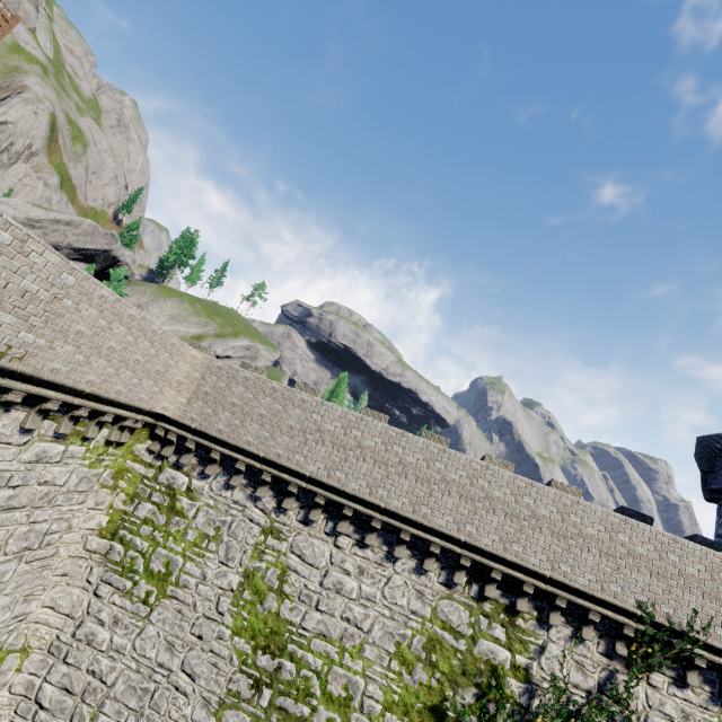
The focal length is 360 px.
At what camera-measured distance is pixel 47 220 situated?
3978 cm

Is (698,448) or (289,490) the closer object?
(289,490)

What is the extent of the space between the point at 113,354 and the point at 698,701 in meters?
19.5

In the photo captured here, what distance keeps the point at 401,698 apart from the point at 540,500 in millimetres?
7251

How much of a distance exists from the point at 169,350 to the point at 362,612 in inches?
417

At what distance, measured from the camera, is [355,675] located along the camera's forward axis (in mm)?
10852

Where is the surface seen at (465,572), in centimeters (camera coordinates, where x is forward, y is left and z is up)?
(1151, -333, -674)

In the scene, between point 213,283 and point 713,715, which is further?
point 213,283

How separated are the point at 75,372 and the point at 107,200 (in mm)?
78149

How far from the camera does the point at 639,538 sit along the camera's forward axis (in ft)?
37.2

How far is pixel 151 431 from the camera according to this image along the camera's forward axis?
13.1 m

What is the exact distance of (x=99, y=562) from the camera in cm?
1198

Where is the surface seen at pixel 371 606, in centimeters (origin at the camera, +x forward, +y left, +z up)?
(1139, -34, -774)

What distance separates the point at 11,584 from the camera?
1011cm

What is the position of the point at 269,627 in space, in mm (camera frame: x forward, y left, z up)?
(11289, 2875, -8343)

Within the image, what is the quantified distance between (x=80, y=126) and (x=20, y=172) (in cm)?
1999

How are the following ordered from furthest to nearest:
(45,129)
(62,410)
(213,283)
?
(213,283) > (45,129) > (62,410)

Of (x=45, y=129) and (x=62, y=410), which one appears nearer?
(x=62, y=410)

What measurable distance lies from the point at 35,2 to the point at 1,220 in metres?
103

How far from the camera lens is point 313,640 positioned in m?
11.2

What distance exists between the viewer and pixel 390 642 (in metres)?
11.1

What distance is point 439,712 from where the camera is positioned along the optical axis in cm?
1053

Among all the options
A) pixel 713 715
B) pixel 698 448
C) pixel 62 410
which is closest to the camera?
pixel 62 410
